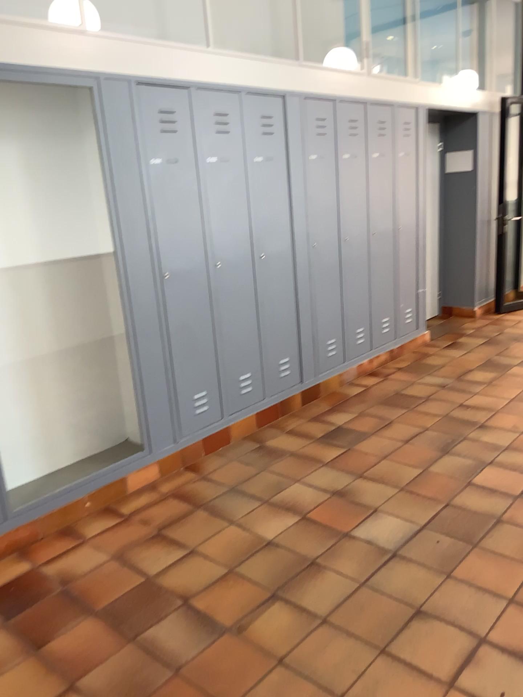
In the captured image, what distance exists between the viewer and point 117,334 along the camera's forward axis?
3514 millimetres

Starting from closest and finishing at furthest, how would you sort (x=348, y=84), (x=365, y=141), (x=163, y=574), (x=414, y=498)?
(x=163, y=574) < (x=414, y=498) < (x=348, y=84) < (x=365, y=141)

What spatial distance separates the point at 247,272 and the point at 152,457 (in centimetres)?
133

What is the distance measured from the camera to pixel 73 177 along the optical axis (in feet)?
10.4

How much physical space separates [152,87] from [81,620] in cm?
257

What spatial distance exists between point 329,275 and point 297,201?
0.68m

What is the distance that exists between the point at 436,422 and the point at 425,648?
2.05 meters

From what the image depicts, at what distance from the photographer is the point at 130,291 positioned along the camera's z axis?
314cm

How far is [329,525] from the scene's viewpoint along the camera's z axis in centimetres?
280

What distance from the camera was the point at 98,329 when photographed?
3.46 m

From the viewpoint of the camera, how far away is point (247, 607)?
2275mm

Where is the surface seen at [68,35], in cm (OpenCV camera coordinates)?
(-91, -144, 273)

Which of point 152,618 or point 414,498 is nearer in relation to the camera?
point 152,618

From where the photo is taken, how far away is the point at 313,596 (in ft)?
7.58

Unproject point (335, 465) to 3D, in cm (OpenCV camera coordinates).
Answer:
(44, 73, 340)

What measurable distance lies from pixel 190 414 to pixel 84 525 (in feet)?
3.03

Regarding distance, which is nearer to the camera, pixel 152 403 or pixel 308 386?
pixel 152 403

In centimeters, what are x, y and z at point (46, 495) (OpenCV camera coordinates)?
(-108, 78, 293)

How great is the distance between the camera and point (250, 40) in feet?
13.8

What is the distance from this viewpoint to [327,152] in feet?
14.1

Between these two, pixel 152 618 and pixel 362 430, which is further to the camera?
pixel 362 430

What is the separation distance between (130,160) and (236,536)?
1966mm

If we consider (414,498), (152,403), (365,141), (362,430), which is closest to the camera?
(414,498)
